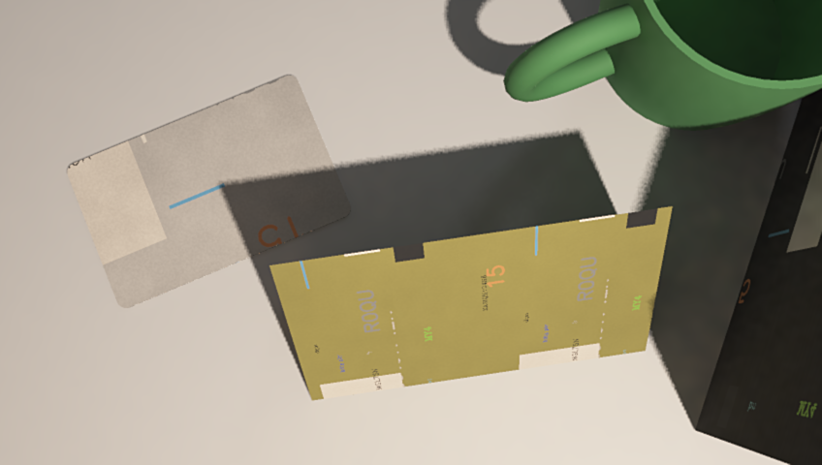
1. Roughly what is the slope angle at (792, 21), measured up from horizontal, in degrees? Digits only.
82
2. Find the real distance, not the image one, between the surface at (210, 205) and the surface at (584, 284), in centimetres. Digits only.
13
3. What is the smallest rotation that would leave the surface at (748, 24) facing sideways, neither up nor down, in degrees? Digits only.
90
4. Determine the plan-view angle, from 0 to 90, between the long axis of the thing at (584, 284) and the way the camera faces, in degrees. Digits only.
81
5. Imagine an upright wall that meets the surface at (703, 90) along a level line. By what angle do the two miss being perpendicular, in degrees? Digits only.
89
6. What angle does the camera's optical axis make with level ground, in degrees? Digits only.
84
